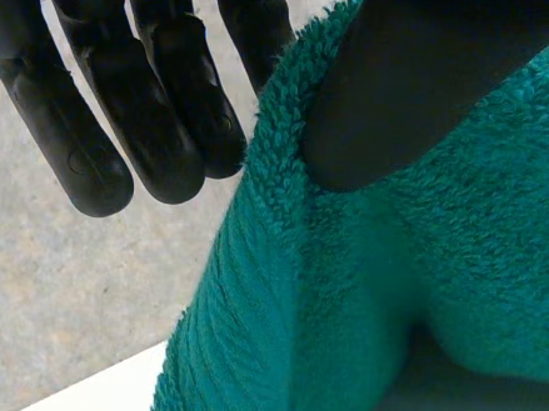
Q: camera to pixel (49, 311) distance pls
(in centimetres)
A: 62.6 cm
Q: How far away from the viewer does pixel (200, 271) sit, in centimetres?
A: 69.4 cm
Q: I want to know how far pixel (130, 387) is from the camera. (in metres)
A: 0.553 m
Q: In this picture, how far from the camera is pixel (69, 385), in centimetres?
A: 63.5 cm
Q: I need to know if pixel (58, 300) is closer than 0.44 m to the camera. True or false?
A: false
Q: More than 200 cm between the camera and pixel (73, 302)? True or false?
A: false
